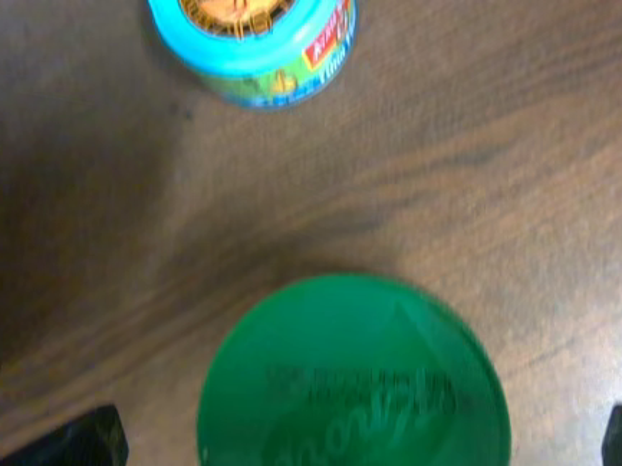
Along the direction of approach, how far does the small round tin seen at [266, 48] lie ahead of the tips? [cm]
approx. 10.6 cm
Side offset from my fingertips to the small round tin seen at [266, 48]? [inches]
left 1.4 in
